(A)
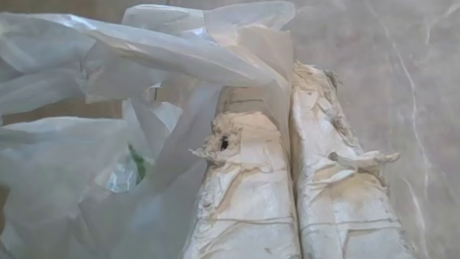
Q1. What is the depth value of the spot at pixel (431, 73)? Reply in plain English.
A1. Roughly 80.3 cm from the viewpoint.

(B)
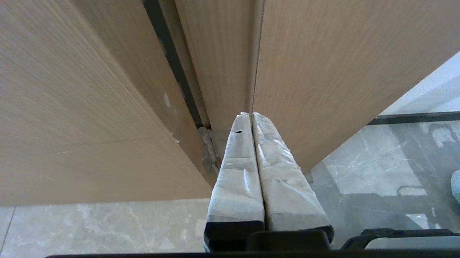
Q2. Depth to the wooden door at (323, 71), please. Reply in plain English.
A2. 22.0 cm, roughly.

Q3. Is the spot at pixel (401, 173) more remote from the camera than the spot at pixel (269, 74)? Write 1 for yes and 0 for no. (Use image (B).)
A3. 1

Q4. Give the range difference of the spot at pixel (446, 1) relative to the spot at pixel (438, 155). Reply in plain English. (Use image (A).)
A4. About 11.6 cm further away.

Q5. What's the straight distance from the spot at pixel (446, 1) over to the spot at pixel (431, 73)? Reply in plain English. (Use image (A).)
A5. Roughly 14.8 cm in a straight line.

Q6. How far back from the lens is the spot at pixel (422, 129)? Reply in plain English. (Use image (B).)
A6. Looks like 73.1 cm.

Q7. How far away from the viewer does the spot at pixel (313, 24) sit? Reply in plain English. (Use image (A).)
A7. 85.8 cm from the camera.

